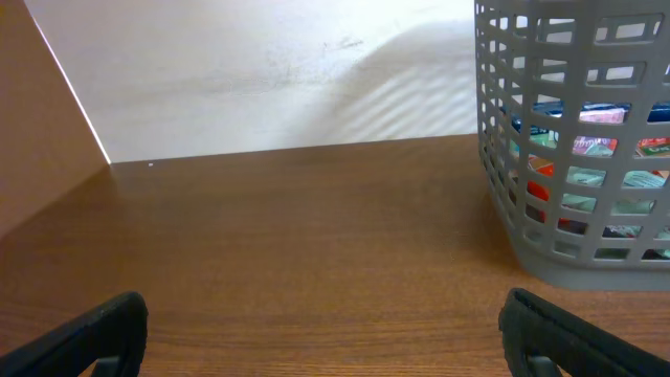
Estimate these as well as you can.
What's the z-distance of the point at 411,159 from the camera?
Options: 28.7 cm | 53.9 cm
53.9 cm
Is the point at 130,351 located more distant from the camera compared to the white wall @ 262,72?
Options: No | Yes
No
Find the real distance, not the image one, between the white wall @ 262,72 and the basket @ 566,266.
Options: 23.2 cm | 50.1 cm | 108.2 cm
50.1 cm
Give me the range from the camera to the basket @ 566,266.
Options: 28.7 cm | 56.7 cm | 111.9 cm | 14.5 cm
28.7 cm
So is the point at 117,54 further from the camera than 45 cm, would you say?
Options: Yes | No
Yes
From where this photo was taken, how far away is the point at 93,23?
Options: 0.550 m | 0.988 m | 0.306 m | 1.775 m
0.550 m
